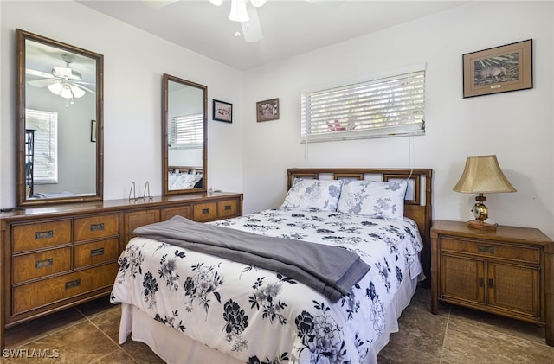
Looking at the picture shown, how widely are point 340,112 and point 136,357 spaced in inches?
113

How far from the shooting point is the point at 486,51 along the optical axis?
2299 millimetres

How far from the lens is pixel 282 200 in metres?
3.65

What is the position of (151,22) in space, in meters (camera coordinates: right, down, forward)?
(-1.23, -1.57, 2.67)

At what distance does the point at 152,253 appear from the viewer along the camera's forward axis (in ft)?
5.17

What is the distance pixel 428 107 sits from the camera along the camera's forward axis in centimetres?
259

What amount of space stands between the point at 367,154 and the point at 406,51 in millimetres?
1075

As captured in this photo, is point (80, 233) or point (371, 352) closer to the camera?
point (371, 352)

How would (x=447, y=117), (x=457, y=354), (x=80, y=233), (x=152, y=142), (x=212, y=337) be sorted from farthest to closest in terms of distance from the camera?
(x=152, y=142), (x=447, y=117), (x=80, y=233), (x=457, y=354), (x=212, y=337)

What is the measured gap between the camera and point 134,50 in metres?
2.78

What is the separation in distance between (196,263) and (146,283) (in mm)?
433

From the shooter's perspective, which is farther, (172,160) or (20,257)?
(172,160)

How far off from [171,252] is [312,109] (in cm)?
247

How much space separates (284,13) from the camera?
8.27 feet

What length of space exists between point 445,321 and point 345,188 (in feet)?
4.37

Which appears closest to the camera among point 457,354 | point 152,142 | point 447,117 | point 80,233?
point 457,354

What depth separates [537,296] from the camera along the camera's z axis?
1807 mm

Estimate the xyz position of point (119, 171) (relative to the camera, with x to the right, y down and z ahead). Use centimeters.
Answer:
(-154, -10, 268)

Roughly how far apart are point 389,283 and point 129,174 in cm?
254

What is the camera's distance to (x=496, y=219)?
90.1 inches

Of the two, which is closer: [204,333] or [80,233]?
[204,333]

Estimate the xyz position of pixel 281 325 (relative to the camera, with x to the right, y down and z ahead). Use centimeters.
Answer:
(2, 54, 103)

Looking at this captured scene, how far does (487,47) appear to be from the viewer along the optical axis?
2312 mm
